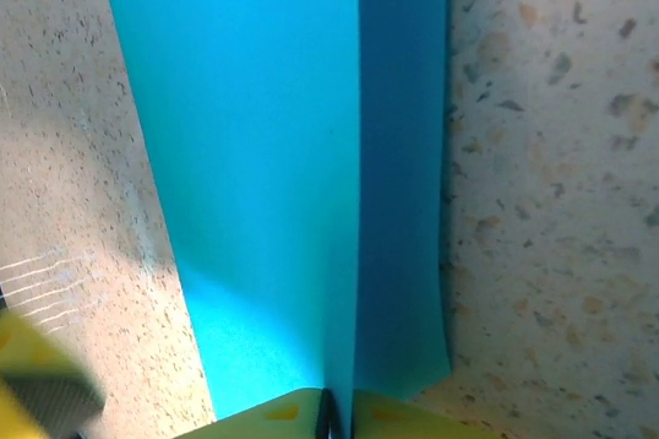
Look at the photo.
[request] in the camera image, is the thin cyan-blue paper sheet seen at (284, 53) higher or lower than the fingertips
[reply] higher
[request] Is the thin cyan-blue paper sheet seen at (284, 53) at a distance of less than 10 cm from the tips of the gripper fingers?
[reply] yes
